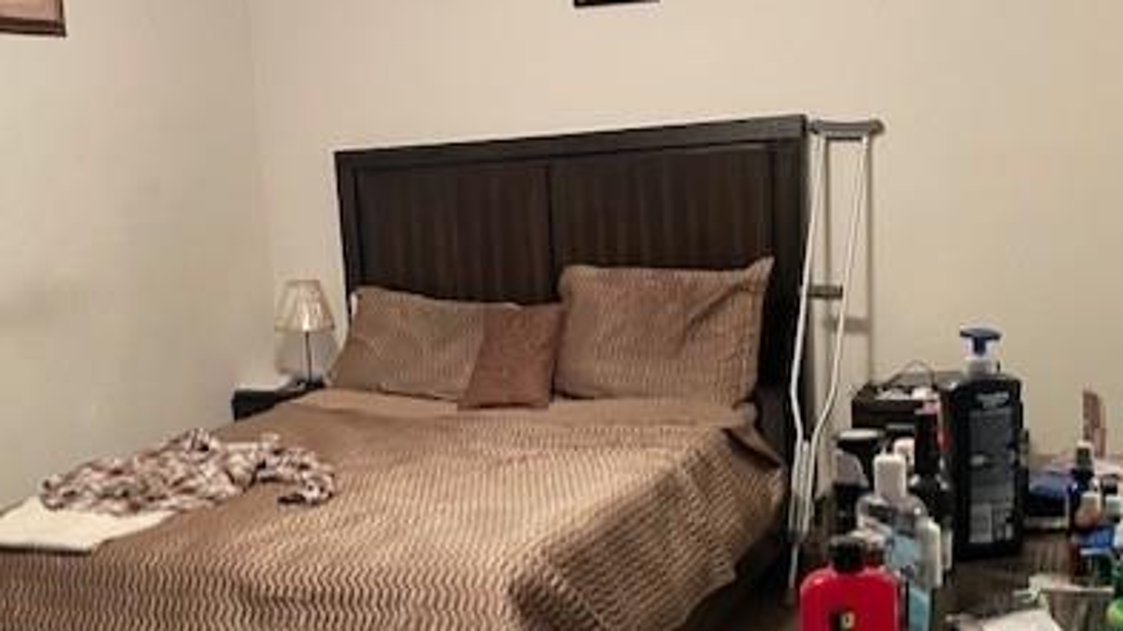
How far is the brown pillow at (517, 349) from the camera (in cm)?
372.1
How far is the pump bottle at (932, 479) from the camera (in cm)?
181.2
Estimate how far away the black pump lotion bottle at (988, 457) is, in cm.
182.1
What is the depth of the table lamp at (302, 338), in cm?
424.2
